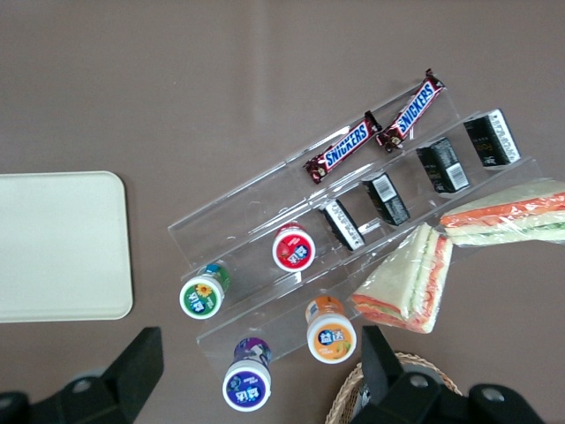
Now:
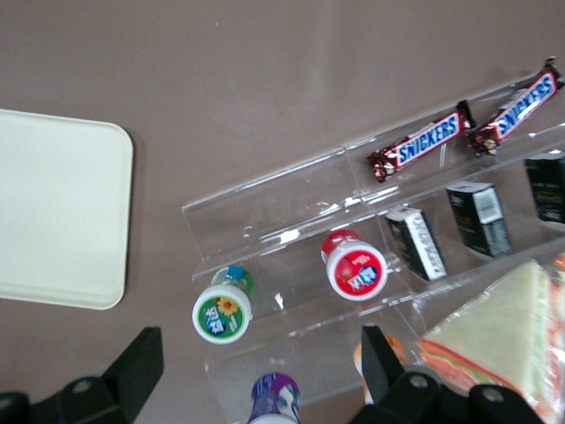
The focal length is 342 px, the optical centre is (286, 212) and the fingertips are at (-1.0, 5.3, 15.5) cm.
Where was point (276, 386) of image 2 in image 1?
[249, 345]
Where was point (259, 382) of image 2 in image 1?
[238, 346]
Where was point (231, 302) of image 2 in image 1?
[206, 287]
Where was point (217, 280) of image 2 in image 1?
[197, 275]
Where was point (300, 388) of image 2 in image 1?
[270, 347]
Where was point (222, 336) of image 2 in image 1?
[203, 313]
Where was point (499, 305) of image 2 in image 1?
[397, 258]
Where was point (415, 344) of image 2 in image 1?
[350, 299]
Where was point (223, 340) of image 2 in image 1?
[205, 316]
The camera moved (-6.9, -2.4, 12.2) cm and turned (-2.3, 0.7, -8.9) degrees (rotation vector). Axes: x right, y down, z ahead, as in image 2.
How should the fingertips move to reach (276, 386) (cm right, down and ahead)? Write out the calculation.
Match in image 1: (249, 345)
Lens distortion: small
Without the rotation = (249, 345) rotated by (2.3, -0.7, 8.9) degrees = (227, 322)
Parallax in y = 322 − 386 = -64 px
Pixels from centre = 322 − 212 = 110 px
Depth = (focal length × move down − pixels from centre × move ahead) ÷ parallax = (342 × (-2.4) − 110 × 12.2) ÷ (-64) = (-820.8 − 1342) ÷ (-64) = -2162.8 ÷ (-64) = 33.8 cm
Right of the camera ≈ -1.0 cm
Down from the camera ≈ 17.4 cm
From the fingertips = (right, down, depth) − fingertips = (-1.0, 17.4, 33.8) − (-1.0, 5.3, 15.5) = (0.0, 12.1, 18.3) cm
Between the fingers? no
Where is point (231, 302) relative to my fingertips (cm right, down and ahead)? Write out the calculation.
Match in image 1: (206, 287)
Lens distortion: small
Without the rotation = (206, 287) rotated by (2.3, -0.7, 8.9) degrees = (193, 259)
Parallax in y = 259 − 302 = -43 px
Pixels from centre = 259 − 212 = 47 px
Depth = (focal length × move down − pixels from centre × move ahead) ÷ parallax = (342 × (-2.4) − 47 × 12.2) ÷ (-43) = (-820.8 − 573.4) ÷ (-43) = -1394.2 ÷ (-43) = 32.4 cm
Right of the camera = (x − centre x) × depth ÷ focal length = (231 − 286) × 32.4 ÷ 342 = -5.2 cm
Down from the camera = (y − centre y) × depth ÷ focal length = (302 − 212) × 32.4 ÷ 342 = 8.5 cm
From the fingertips = (right, down, depth) − fingertips = (-5.2, 8.5, 32.4) − (-1.0, 5.3, 15.5) = (-4.2, 3.2, 16.9) cm
Between the fingers? no
